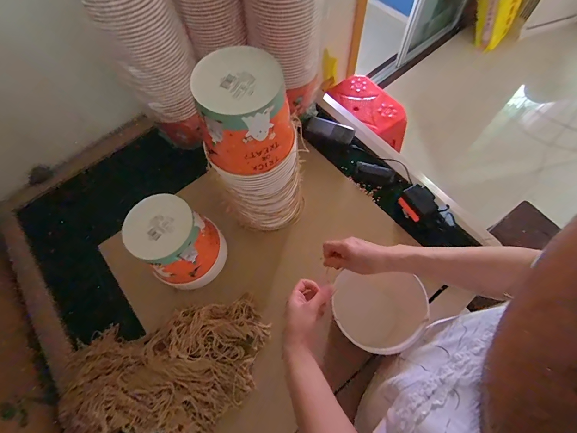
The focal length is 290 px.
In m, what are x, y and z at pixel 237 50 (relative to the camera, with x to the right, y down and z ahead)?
(-0.074, -0.240, 0.422)

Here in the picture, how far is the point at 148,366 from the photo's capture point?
536mm

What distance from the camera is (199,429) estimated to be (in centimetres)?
53.2

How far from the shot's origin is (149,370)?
53.3cm

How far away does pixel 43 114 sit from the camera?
0.744 meters

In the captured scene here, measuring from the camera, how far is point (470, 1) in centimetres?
173.8

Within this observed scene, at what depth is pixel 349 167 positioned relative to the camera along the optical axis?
0.767m

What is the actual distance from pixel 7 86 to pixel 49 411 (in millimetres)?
712

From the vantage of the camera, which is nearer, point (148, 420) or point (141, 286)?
point (148, 420)

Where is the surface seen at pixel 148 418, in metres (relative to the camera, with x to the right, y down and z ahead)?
(-0.244, 0.352, 0.509)

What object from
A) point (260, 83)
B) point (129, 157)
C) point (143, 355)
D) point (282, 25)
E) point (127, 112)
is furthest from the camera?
point (127, 112)

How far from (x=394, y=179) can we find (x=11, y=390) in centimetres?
90.3

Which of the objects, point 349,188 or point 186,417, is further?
point 349,188

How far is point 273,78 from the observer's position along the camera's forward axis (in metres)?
0.409

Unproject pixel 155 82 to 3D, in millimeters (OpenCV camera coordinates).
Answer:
(-272, -274, 598)

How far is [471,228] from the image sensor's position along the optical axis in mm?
690

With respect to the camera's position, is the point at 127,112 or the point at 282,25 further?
the point at 127,112

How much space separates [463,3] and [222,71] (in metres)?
2.066

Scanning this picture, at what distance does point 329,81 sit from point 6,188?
1069 millimetres

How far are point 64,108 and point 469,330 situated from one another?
1.002 metres

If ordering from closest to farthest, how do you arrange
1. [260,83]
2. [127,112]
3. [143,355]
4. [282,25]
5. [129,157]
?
[260,83] < [143,355] < [282,25] < [129,157] < [127,112]

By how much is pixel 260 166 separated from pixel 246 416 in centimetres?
46.8

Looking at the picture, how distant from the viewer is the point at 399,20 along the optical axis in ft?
6.405
